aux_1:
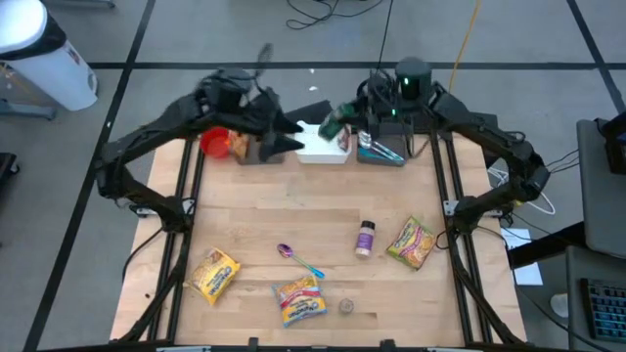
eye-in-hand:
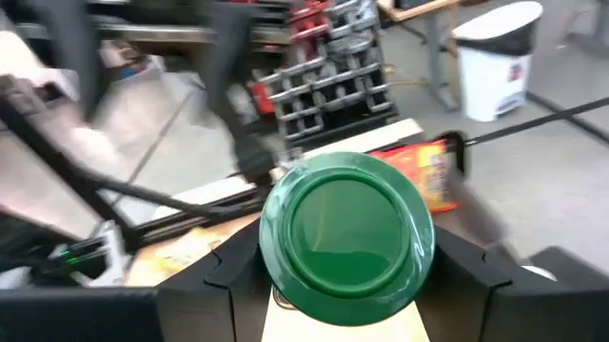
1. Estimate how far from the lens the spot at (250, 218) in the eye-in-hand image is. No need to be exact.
About 73 centimeters.
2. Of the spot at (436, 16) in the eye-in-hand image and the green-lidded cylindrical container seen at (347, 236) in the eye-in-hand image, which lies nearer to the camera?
The green-lidded cylindrical container seen at (347, 236) in the eye-in-hand image.
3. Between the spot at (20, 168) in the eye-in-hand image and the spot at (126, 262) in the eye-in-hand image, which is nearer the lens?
The spot at (126, 262) in the eye-in-hand image.
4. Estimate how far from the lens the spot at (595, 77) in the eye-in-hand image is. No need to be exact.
About 213 centimeters.
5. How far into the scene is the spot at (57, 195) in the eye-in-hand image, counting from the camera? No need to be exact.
About 314 centimeters.
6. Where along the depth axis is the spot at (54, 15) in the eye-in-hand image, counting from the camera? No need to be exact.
About 18 centimeters.
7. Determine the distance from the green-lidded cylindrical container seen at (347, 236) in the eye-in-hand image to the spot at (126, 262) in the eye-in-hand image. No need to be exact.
About 82 centimeters.
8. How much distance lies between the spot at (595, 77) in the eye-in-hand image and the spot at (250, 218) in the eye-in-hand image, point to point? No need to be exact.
About 269 centimeters.
